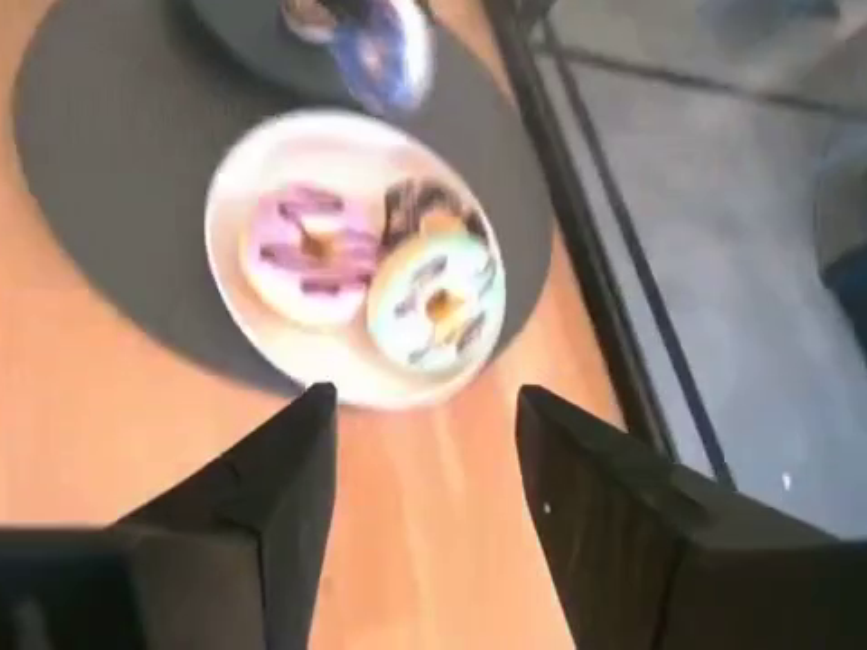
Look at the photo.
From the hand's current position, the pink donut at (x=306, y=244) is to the left.
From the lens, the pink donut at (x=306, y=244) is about 32.8 centimeters away.
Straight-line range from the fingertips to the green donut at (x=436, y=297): 22.3 centimeters.
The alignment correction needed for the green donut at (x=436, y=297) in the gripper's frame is 1.9 centimeters right and 4.5 centimeters down.
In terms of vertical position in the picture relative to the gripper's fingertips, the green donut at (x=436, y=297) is further up.
